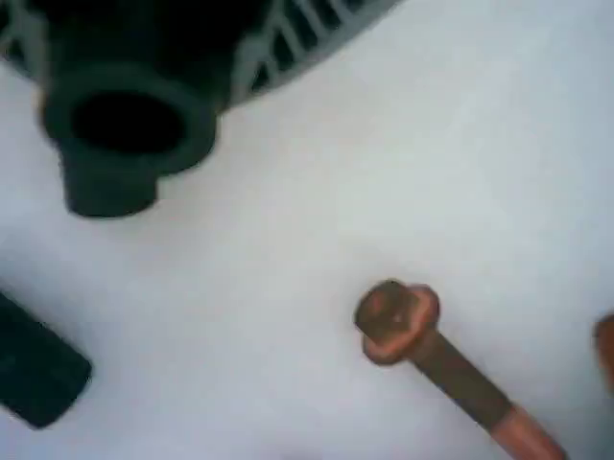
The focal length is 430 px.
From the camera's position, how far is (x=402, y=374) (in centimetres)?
17.9

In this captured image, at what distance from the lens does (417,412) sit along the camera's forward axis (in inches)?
6.84

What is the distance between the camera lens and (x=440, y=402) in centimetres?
17.5

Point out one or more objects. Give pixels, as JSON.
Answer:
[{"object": "sleeve", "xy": [123, 144]}]

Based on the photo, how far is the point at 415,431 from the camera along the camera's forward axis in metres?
0.171

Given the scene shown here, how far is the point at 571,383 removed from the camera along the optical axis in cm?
17.5

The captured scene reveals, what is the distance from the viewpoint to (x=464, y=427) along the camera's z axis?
0.171m
